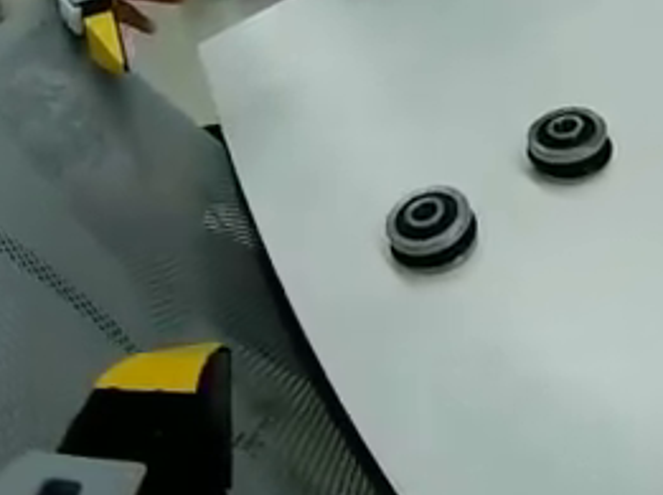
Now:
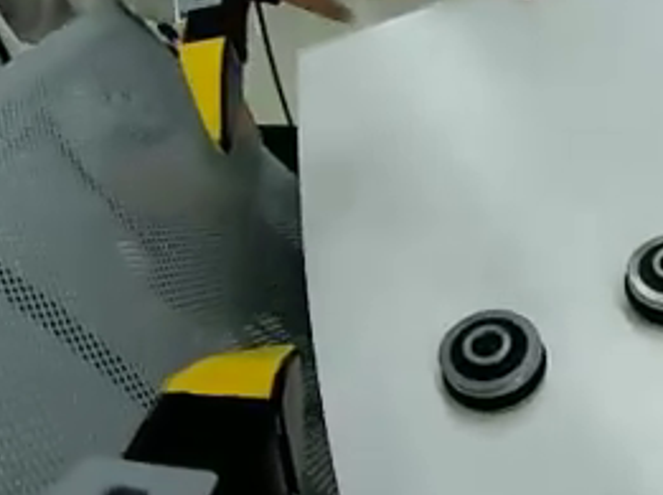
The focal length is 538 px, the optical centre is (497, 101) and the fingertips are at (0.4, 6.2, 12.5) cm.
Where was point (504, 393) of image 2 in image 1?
[444, 248]
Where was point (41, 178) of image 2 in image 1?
[9, 147]
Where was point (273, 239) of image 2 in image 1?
[209, 176]
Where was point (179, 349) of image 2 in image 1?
[144, 294]
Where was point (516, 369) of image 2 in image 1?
[451, 227]
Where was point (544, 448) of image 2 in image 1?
[490, 298]
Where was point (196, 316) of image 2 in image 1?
[154, 263]
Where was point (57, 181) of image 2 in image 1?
[21, 149]
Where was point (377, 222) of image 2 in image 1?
[303, 143]
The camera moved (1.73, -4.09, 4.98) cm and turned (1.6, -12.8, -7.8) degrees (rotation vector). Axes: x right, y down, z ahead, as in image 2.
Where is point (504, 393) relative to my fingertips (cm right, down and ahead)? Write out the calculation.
Same point in image 1: (444, 248)
Lens distortion: too large to triangulate
Depth: about 17.8 cm
Right of the camera: about 0.3 cm
Down from the camera: about 10.8 cm
Offset = (right, down, depth) - fingertips = (0.3, 10.8, 17.8) - (0.4, 6.2, 12.5) = (-0.1, 4.6, 5.3) cm
Between the fingers? no
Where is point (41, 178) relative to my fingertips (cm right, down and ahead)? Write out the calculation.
Same point in image 1: (9, 147)
Lens distortion: too large to triangulate
Depth: about 18.4 cm
Right of the camera: about -21.5 cm
Down from the camera: about 3.7 cm
Offset = (right, down, depth) - fingertips = (-21.5, 3.7, 18.4) - (0.4, 6.2, 12.5) = (-21.9, -2.5, 5.9) cm
Between the fingers? no
